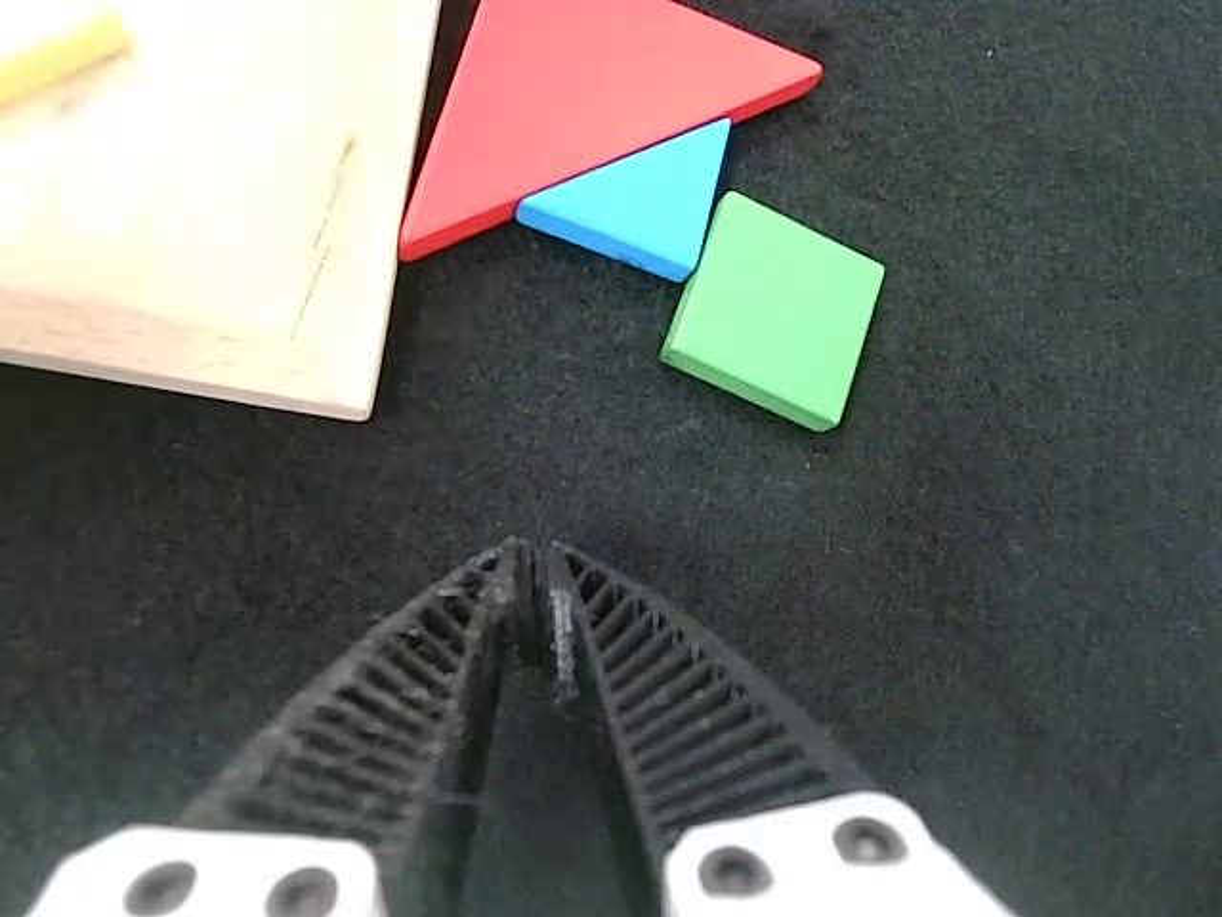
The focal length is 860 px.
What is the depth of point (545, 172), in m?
0.163
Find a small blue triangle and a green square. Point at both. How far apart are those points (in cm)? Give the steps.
Small blue triangle: at (640, 201), depth ≈ 16.5 cm
Green square: at (774, 312), depth ≈ 16.4 cm
Difference across the image ≈ 3.3 cm
Depth difference = 16.5 − 16.4 = 0.1 cm
Straight-line distance = √(difference across the image² + depth difference²) = √(3.3² + 0.1²) = 3.3 cm
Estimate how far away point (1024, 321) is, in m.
0.185
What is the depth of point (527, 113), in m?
0.164
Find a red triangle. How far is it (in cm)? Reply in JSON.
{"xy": [594, 98], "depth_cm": 16.8}
